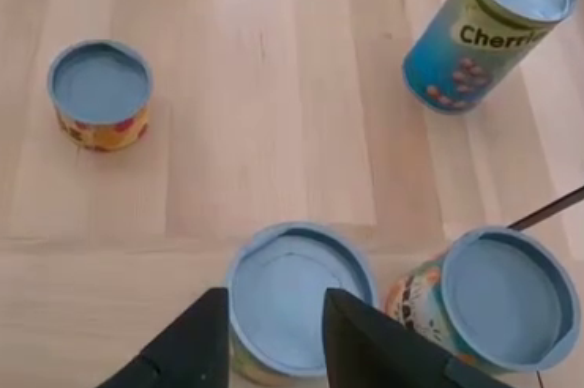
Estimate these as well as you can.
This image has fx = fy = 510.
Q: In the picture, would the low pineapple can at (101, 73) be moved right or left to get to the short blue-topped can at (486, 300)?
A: right
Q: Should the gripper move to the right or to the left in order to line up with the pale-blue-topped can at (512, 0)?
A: right
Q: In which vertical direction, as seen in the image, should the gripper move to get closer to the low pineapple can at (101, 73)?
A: up
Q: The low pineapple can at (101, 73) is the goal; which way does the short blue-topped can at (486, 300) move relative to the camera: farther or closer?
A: farther
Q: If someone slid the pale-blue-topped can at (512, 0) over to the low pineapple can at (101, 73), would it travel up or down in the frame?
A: down
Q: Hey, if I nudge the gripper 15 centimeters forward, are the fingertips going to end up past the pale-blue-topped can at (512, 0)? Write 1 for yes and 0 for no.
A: 0
